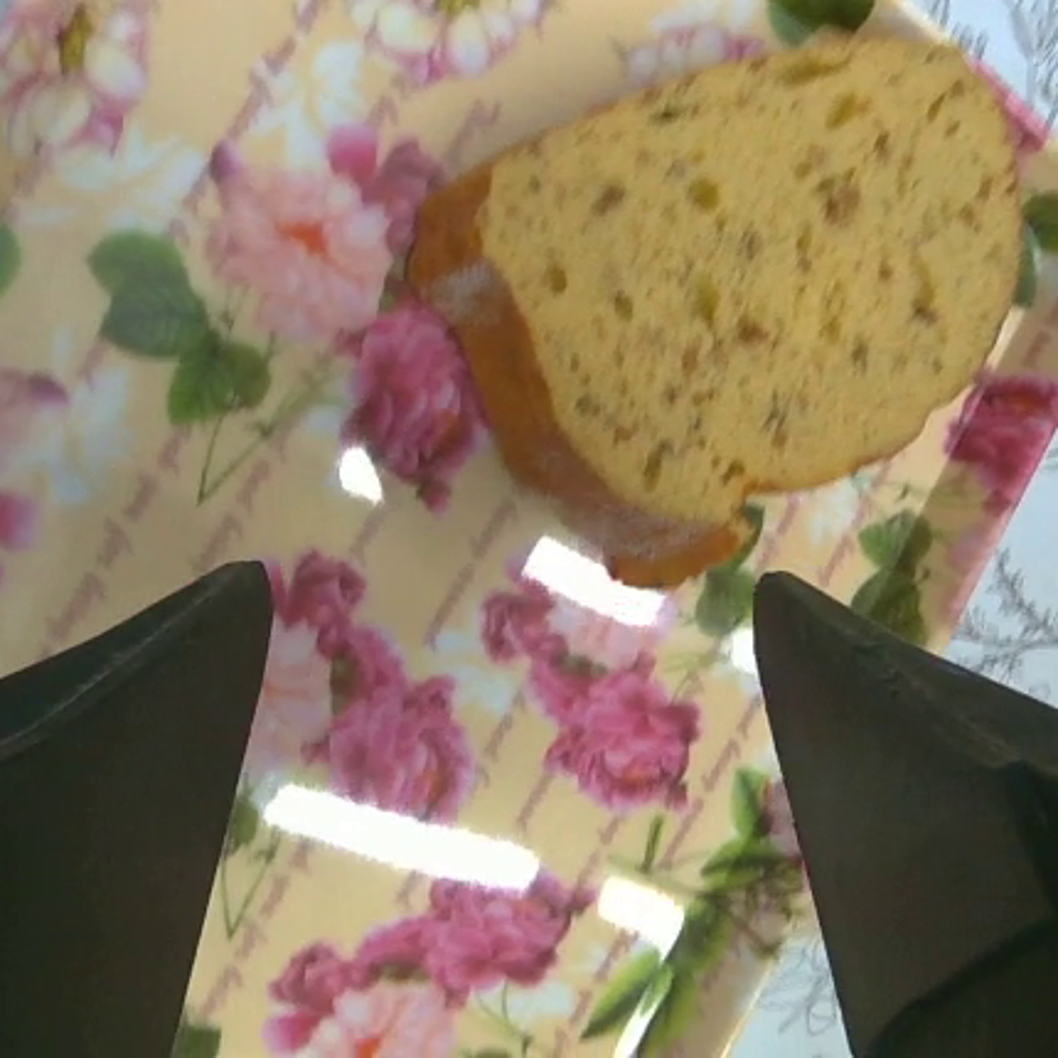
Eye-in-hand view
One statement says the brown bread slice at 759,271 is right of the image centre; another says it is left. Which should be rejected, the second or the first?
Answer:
The second.
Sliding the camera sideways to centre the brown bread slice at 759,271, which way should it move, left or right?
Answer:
Right.
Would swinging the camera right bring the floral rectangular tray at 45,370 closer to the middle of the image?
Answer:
No.
